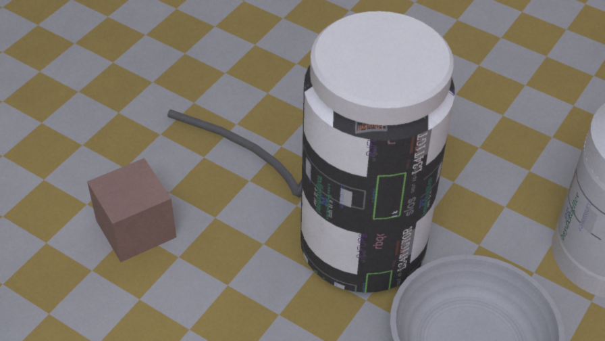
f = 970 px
A straight line from the jar at (373,147) to the cube at (132,209) would be 16 centimeters long.
A straight line from the surface at (352,106) to the surface at (111,316) would be 19 centimeters long.
A straight line from the surface at (450,177) to the surface at (406,143) would be 16 centimeters long.
A straight line from the surface at (321,252) to the surface at (353,195) would be 6 centimeters long.
Of the pair the jar at (373,147) and the cube at (132,209), the one farther out is the cube.
Between the surface at (419,140) and the surface at (450,177), the greater distance from the camera belongs to the surface at (450,177).
